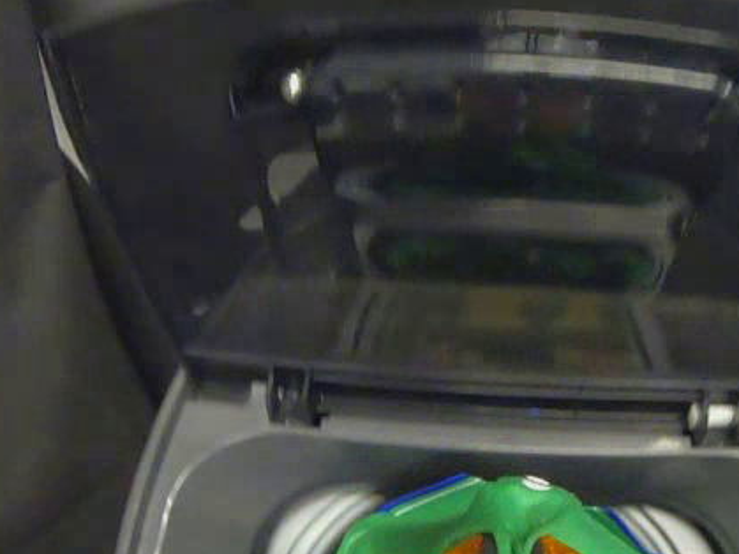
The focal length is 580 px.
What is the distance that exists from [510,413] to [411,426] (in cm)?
5.2

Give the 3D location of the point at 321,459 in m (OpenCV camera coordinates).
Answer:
(-0.031, 0.115, 0.308)

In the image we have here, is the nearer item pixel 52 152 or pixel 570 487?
pixel 570 487

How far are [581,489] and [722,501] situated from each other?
0.084 metres

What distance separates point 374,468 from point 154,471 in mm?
126

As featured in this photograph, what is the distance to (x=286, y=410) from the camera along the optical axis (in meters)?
0.309

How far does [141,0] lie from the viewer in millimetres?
519

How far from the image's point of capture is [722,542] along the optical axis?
25.8cm

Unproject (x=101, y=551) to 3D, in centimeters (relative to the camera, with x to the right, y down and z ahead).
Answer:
(-41.2, 41.9, 66.8)

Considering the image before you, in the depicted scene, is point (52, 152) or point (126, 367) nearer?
point (52, 152)

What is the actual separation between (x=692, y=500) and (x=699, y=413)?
69 millimetres

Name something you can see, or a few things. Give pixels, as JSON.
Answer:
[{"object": "washing machine", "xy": [494, 528]}]

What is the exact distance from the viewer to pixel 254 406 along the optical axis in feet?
1.031

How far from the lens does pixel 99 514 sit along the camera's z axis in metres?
0.672

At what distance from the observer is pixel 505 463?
276 mm

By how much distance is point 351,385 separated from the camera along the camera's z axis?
30.2cm

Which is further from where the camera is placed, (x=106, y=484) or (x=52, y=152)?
(x=106, y=484)

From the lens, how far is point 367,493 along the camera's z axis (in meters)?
0.320
